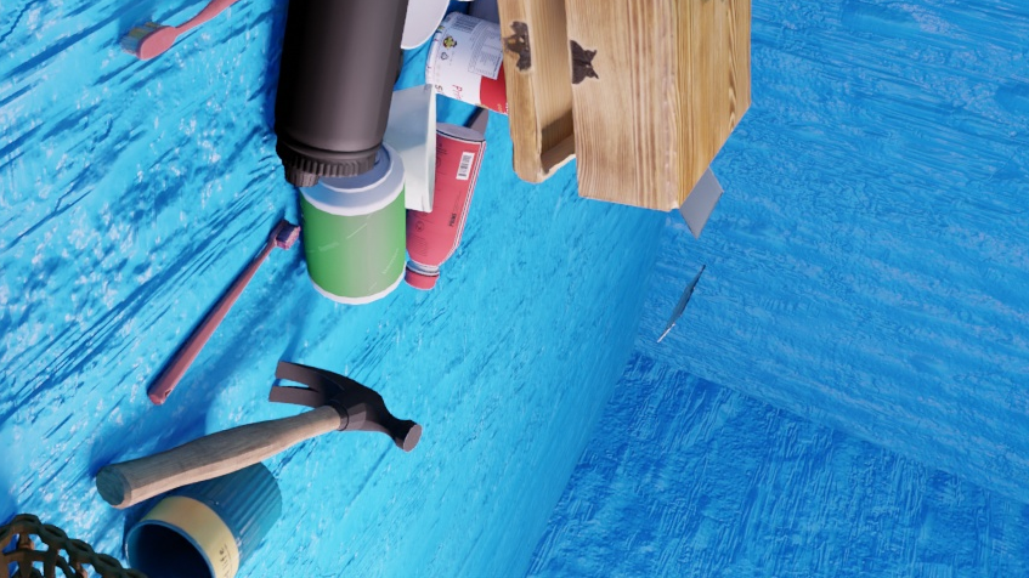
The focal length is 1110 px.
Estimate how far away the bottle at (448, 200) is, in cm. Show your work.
Edge pixels: (476, 110), (426, 289)
Real size: about 19.9 cm
Size in the image = sqrt((476 - 426)^2 + (289 - 110)^2) = 186 px
Distance = focal length * real size / size in the image = 1110 * 19.9 / 186 = 118.8 cm
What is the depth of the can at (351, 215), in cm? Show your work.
Edge pixels: (384, 144), (384, 297)
Real size: about 12.9 cm
Size in the image = 297 - 144 = 153 px
Distance = focal length * real size / size in the image = 1110 * 12.9 / 153 = 93.6 cm
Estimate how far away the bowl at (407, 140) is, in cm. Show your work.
Edge pixels: (413, 86), (409, 210)
Real size: about 11.2 cm
Size in the image = sqrt((413 - 409)^2 + (210 - 86)^2) = 124 px
Distance = focal length * real size / size in the image = 1110 * 11.2 / 124 = 100.3 cm
